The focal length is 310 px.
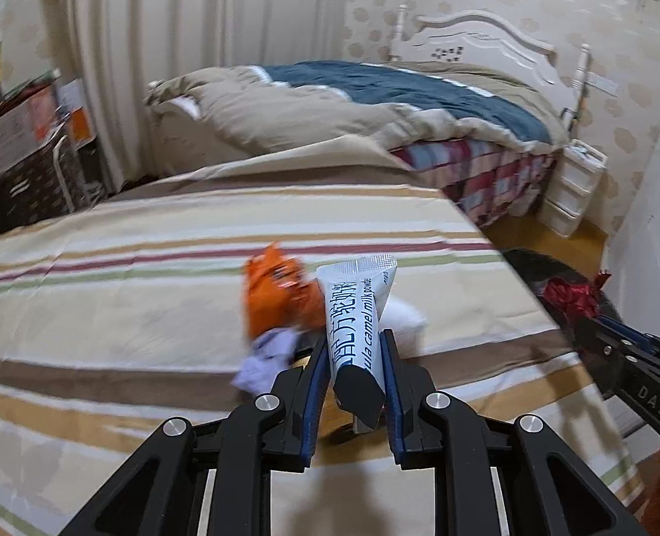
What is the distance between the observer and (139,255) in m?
0.27

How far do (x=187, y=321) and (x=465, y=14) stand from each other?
2.59 metres

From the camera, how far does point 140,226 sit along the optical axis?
30.0 cm

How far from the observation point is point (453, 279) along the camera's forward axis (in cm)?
26.0

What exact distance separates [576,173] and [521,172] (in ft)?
2.21

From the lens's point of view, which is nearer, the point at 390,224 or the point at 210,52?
the point at 390,224

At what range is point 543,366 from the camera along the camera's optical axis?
0.19m

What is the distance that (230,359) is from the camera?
194 millimetres

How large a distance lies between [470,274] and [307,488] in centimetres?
22.6

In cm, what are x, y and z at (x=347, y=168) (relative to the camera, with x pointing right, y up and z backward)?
(2.2, 13.0, -39.0)

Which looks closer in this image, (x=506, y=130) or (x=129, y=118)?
(x=506, y=130)

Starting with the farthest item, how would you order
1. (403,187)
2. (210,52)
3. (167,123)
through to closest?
(210,52) > (167,123) > (403,187)

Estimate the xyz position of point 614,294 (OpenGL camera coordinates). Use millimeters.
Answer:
(1071, -101, -788)

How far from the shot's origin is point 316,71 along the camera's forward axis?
109.2 cm

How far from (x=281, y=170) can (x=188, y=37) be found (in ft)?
5.80

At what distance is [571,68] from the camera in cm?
120.7

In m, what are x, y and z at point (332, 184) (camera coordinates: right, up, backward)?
(0.003, 0.104, -0.376)

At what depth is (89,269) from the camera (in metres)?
0.25

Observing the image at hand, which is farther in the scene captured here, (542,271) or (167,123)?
(167,123)

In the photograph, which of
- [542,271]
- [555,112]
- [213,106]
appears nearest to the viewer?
[542,271]

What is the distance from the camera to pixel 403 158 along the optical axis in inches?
21.66

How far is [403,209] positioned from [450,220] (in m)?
0.06

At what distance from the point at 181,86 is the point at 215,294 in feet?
3.47
